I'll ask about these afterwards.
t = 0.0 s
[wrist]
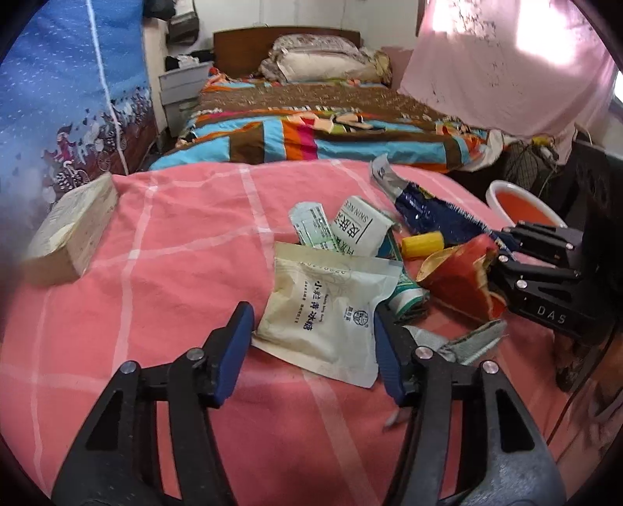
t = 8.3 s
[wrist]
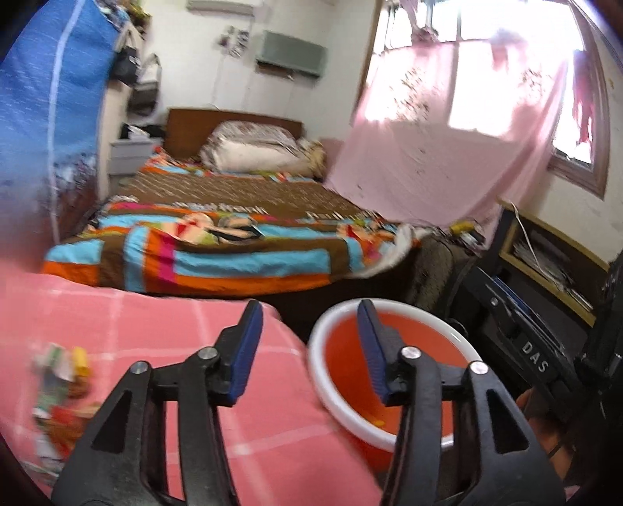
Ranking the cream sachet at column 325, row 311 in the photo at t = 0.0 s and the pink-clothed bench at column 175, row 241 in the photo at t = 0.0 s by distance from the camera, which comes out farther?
Of the cream sachet at column 325, row 311 in the photo at t = 0.0 s and the pink-clothed bench at column 175, row 241 in the photo at t = 0.0 s, the one farther from the camera is the pink-clothed bench.
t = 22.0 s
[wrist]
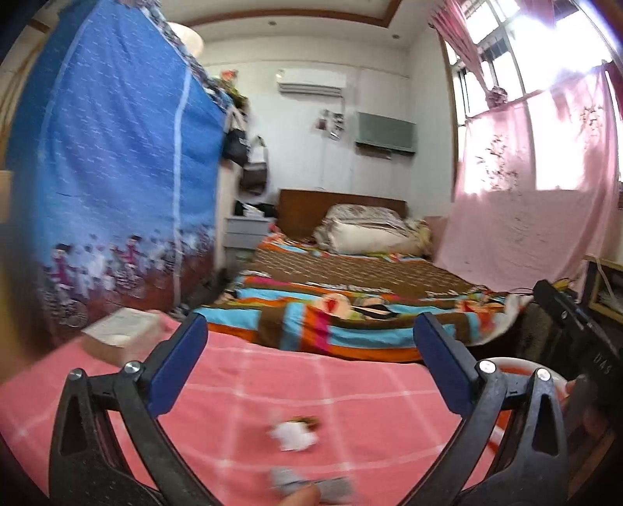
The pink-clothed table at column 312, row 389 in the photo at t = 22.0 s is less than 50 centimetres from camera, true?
Yes.
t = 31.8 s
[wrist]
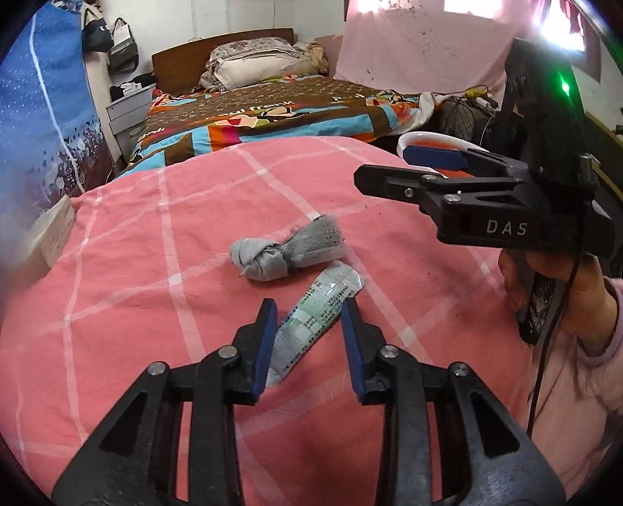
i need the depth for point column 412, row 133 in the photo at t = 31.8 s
From the lens, point column 412, row 133 in the photo at t = 31.8 s is about 39.4 centimetres away.
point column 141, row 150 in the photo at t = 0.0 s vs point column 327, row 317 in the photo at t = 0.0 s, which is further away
As for point column 141, row 150 in the photo at t = 0.0 s and point column 327, row 317 in the photo at t = 0.0 s, the farther away is point column 141, row 150 in the photo at t = 0.0 s.
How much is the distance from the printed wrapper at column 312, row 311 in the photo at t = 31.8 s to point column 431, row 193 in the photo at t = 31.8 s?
The 3D distance between the printed wrapper at column 312, row 311 in the photo at t = 31.8 s and point column 431, row 193 in the photo at t = 31.8 s comes to 7.9 centimetres.
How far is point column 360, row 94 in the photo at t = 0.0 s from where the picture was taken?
The distance between the lens and point column 360, row 94 in the photo at t = 0.0 s is 117.7 centimetres.
